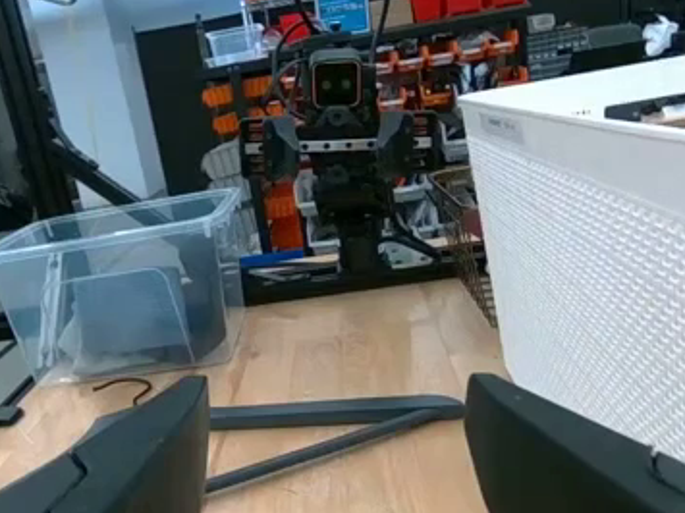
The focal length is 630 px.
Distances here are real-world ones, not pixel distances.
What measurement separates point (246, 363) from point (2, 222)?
1.601 feet

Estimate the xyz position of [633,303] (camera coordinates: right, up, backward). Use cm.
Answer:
(11.1, -1.9, -25.3)

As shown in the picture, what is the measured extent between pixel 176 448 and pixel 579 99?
482mm

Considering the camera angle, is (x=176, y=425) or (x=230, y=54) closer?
(x=176, y=425)

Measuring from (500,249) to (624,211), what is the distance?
217 mm

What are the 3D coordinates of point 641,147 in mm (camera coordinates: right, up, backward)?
(96, 35, -215)

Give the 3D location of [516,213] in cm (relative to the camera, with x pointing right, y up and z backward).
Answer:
(10.5, 2.6, -39.8)

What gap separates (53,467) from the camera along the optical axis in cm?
6.5

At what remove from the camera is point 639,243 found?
235mm

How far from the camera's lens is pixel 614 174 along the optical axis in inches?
9.61

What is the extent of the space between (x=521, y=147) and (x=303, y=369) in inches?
12.32

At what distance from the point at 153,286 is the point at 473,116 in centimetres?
33.2

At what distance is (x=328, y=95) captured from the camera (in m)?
0.600

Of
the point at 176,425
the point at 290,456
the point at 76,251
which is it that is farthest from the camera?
the point at 76,251

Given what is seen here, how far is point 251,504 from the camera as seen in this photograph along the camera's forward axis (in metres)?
0.393

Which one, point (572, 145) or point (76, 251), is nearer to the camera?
point (572, 145)

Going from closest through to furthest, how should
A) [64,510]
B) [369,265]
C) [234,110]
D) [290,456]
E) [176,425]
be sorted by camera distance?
[64,510] → [176,425] → [290,456] → [369,265] → [234,110]

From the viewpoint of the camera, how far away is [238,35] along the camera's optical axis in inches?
136.37

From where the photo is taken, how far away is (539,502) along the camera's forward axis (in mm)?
84

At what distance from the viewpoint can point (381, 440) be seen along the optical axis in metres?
0.449

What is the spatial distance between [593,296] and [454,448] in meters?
0.175

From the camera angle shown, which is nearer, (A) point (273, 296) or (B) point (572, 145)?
(B) point (572, 145)

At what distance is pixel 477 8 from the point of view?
259.6cm
